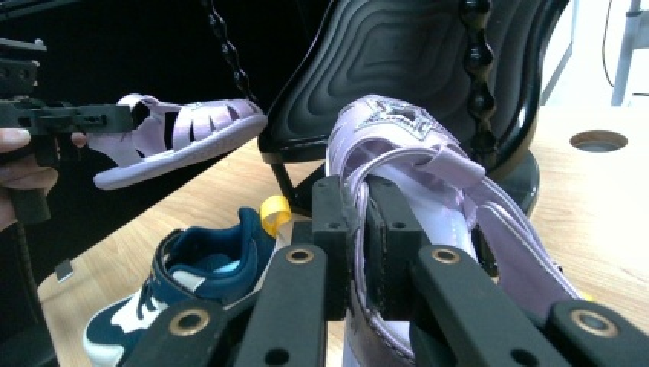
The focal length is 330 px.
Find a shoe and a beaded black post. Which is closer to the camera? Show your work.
Shoe: at (215, 126), depth: about 29.3 cm
Beaded black post: at (482, 57), depth: about 18.3 cm
Depths: 18.3 < 29.3
Closer to the camera: beaded black post
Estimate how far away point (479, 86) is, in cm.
19.3
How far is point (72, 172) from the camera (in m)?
0.985
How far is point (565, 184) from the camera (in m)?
0.330
